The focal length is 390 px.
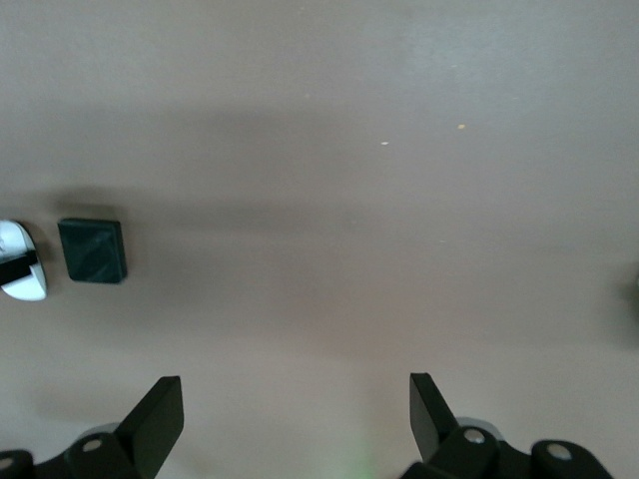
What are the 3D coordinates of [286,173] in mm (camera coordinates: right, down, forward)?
(-41, -78, 445)

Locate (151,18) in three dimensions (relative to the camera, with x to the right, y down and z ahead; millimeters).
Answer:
(-174, -228, 391)

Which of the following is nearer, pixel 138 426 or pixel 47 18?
pixel 138 426

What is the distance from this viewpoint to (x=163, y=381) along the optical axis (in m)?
0.142

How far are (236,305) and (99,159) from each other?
9.64 inches

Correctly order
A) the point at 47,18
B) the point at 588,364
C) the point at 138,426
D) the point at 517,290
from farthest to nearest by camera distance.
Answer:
the point at 588,364, the point at 517,290, the point at 47,18, the point at 138,426

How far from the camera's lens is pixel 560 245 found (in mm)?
456

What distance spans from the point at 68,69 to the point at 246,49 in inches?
7.81

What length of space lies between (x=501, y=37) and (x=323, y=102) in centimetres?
18.6

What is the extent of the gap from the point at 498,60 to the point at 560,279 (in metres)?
0.272

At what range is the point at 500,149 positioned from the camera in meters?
0.418

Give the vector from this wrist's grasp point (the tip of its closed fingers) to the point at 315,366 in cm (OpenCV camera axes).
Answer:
(0.1, 11.9, 38.6)

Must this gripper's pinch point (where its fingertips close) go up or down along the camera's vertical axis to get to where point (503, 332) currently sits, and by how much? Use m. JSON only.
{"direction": "down", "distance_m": 0.061}

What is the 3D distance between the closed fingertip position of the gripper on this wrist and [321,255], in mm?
321

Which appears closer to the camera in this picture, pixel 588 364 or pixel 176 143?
pixel 176 143

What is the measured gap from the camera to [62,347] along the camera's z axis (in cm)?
56.9

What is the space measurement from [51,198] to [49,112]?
10.5cm

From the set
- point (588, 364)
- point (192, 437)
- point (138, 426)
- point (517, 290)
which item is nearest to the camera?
point (138, 426)

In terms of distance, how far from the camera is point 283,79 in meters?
0.405

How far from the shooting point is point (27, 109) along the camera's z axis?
43.5 centimetres

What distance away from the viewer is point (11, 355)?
580mm

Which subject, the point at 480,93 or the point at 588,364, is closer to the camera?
the point at 480,93

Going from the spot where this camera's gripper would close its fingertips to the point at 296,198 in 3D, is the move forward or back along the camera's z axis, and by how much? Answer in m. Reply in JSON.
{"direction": "forward", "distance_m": 0.292}

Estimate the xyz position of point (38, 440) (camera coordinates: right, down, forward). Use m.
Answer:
(-0.483, 0.340, 0.653)

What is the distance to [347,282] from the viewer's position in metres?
0.494

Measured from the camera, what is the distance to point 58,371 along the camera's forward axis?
0.588 m

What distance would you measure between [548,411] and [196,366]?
0.516 meters
